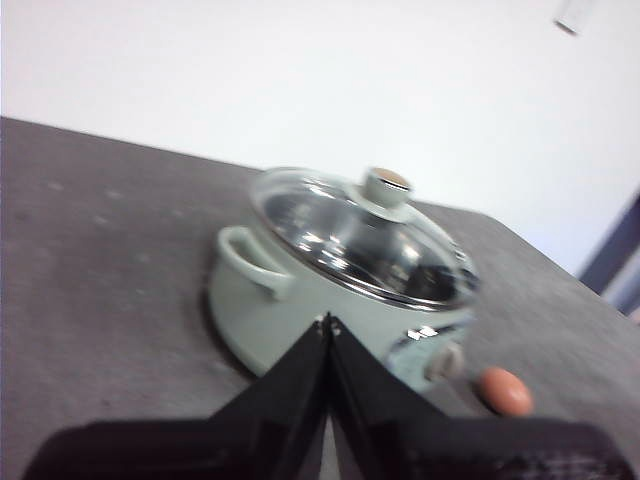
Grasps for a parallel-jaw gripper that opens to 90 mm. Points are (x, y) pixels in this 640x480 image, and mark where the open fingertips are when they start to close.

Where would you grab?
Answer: [[472, 374], [531, 420]]

